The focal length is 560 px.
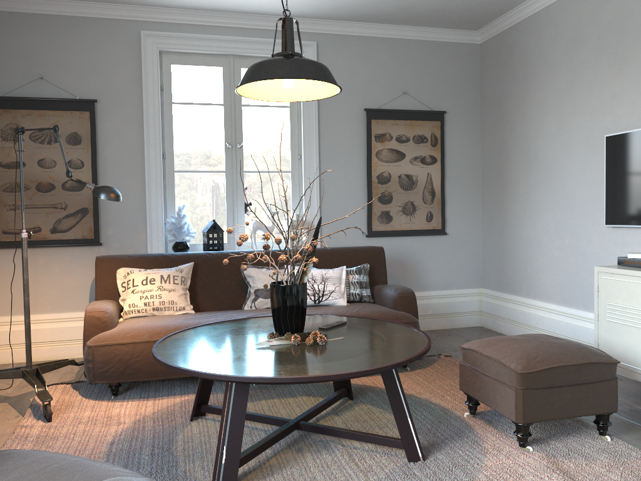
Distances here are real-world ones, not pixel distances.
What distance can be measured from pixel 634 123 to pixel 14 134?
171 inches

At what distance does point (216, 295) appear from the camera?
3.98 meters

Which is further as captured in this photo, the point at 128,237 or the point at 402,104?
the point at 402,104

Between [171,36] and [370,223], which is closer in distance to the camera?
[171,36]

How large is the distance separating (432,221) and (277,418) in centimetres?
287

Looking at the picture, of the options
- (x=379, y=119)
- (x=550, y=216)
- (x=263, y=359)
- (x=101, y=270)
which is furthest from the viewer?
(x=379, y=119)

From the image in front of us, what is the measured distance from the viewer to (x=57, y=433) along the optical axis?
2748 millimetres

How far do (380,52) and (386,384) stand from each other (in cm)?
342

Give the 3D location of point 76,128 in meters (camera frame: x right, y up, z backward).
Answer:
(-1.88, 0.84, -4.28)

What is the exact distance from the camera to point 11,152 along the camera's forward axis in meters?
4.17

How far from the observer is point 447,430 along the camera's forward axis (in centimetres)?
272

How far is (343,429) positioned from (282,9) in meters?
3.34

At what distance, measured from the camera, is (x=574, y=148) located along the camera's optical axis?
4.03 meters

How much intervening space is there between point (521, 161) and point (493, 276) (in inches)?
43.3

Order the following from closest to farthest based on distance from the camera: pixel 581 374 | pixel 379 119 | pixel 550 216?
pixel 581 374, pixel 550 216, pixel 379 119

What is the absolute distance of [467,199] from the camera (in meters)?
5.22

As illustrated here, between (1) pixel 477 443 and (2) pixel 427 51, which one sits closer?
(1) pixel 477 443

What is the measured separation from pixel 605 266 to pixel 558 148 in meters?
1.34

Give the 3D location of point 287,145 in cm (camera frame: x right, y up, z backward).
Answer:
(-28, 79, -480)

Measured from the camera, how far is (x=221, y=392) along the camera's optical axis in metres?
3.37

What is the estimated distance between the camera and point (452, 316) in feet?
17.0

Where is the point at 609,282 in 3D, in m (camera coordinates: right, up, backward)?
(1.59, -0.25, -3.06)

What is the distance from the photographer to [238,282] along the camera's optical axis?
13.2 feet
